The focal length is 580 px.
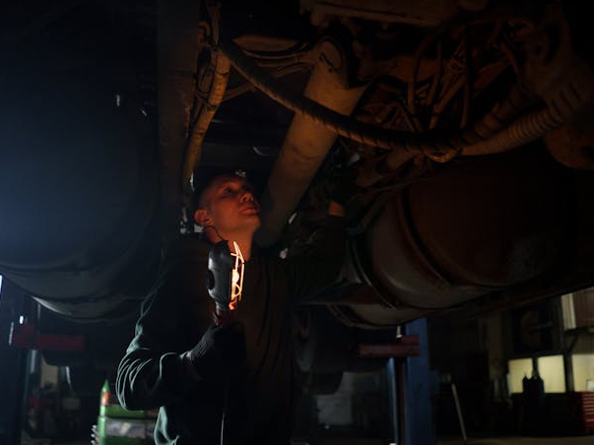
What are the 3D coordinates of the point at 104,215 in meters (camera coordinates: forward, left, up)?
(2.12, 0.69, 0.03)

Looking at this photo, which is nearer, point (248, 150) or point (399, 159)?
point (399, 159)

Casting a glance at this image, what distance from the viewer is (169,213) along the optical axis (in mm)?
2504

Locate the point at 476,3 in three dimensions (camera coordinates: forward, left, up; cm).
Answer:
(116, -36, 44)

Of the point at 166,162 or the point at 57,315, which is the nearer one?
the point at 166,162

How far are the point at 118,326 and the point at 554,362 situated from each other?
16010mm

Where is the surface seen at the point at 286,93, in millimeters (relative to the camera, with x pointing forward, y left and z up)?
(1472, 27, 326)

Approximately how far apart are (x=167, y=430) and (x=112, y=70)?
4.31 feet

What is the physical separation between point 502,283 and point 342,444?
28.2 feet

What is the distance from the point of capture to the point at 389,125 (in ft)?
6.46

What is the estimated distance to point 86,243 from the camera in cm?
210

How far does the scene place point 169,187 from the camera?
7.67 ft

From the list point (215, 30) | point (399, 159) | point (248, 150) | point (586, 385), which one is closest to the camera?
point (215, 30)

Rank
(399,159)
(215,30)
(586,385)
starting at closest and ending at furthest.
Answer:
1. (215,30)
2. (399,159)
3. (586,385)

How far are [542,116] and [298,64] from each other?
834mm

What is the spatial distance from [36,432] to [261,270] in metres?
11.6

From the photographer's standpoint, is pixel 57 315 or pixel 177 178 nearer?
pixel 177 178

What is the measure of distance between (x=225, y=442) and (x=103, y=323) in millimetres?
1919

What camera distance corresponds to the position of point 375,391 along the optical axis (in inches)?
550

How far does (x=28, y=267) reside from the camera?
2.09 meters

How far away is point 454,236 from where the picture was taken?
2060 mm

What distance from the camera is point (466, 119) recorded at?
145cm

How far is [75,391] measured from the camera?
4.45 m
